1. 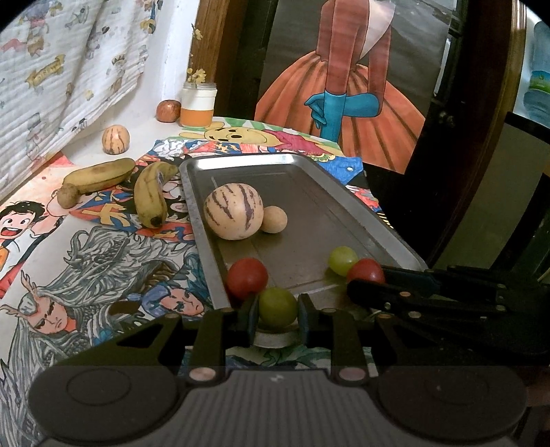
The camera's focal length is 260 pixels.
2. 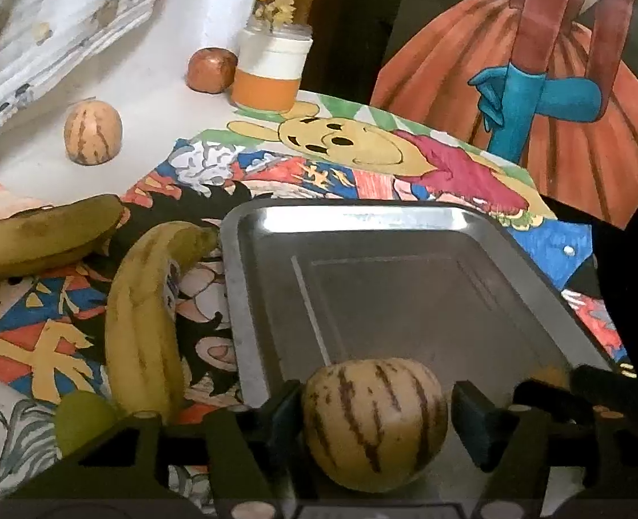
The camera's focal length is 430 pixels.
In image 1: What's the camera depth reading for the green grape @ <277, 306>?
14.2 cm

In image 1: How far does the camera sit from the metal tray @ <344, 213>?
30.5 cm

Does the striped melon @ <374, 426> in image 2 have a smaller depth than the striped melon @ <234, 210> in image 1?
yep

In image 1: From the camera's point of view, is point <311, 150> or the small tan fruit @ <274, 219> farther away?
point <311, 150>

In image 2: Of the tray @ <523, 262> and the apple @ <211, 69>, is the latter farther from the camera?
yep

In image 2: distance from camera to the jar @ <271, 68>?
44.1 cm

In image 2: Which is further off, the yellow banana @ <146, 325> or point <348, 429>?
the yellow banana @ <146, 325>

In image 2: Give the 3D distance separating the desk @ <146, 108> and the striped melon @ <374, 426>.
43.0 cm

